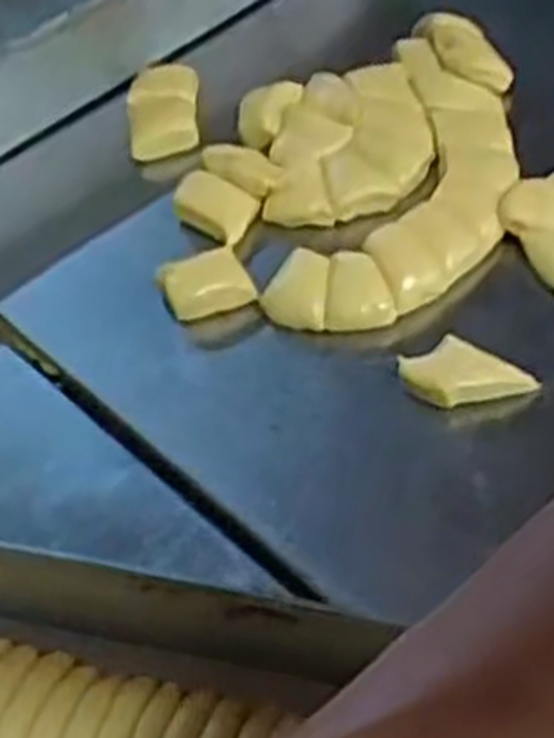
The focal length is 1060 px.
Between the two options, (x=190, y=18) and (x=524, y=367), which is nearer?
(x=524, y=367)

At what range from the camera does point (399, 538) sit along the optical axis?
1.547 ft

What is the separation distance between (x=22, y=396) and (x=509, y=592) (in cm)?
34.2

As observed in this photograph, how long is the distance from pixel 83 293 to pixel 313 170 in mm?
144

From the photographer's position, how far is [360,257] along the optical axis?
56.0 cm

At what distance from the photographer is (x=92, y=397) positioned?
1.819 feet

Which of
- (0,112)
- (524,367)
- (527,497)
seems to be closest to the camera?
(527,497)

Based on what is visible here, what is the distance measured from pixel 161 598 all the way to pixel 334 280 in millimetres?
206

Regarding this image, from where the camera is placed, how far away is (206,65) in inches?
28.45

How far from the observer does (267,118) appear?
0.64 meters

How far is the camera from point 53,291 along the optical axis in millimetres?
594

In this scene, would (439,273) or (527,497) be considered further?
(439,273)

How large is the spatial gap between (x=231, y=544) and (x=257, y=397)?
7.9 centimetres

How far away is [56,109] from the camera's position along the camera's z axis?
2.203 feet

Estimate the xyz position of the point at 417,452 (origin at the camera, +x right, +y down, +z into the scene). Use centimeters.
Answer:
(6.7, 4.0, 50.3)

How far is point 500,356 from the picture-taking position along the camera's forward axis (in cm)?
53.4

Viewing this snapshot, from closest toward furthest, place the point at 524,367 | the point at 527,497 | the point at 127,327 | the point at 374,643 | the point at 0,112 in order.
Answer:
the point at 374,643 < the point at 527,497 < the point at 524,367 < the point at 127,327 < the point at 0,112

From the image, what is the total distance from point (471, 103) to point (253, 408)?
0.25 m

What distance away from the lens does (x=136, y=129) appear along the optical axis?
0.66 meters

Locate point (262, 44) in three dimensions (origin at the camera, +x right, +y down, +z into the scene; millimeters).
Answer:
(-6, -212, 739)

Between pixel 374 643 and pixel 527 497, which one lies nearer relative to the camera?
pixel 374 643

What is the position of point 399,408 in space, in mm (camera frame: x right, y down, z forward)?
(61, 20, 523)

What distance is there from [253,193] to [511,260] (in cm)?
15.0
